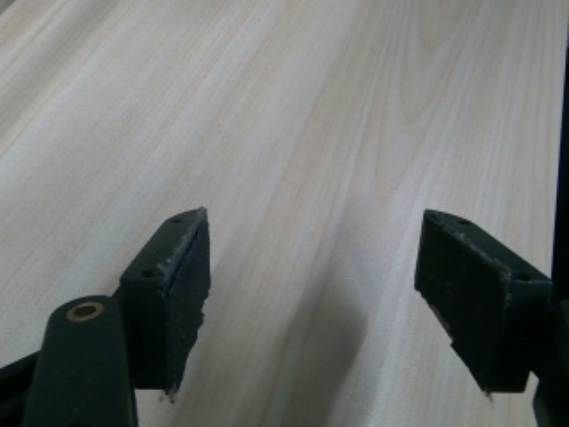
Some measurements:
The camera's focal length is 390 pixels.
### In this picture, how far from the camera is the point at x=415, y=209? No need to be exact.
The point at x=415, y=209 sits about 14 centimetres away.

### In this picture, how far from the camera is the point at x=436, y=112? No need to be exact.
The point at x=436, y=112 sits about 16 centimetres away.

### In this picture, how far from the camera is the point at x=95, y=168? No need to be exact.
The point at x=95, y=168 sits about 13 centimetres away.

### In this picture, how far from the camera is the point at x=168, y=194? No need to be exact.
The point at x=168, y=194 sits about 13 centimetres away.

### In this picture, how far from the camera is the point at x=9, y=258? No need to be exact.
The point at x=9, y=258 sits about 11 centimetres away.

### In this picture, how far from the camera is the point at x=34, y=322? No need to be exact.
The point at x=34, y=322 sits about 11 centimetres away.

